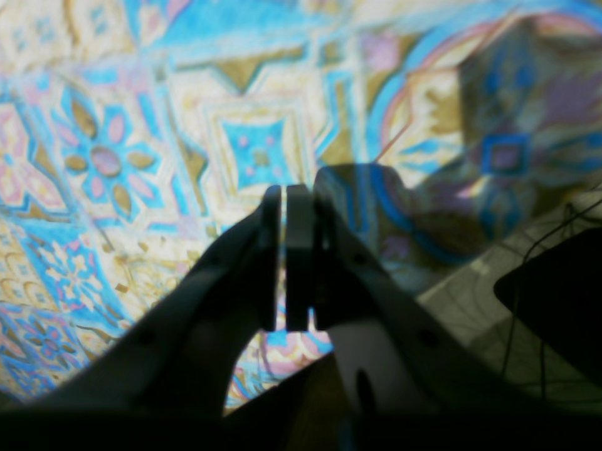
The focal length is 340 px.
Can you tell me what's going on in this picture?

A dark two-fingered gripper is over a shiny, tile-patterned sheet in blue, yellow and pink, with a beige-grey surface, thin black cables and a dark object off to the right.

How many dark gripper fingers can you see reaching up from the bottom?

There are two gripper fingers.

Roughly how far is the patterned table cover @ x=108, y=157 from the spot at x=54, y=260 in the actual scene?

128 mm

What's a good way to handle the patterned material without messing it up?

Grip it gently near an edge and move it slowly so it doesn't crease or snag.

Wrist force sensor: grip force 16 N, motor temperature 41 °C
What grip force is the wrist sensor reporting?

The grip force is 16 N.

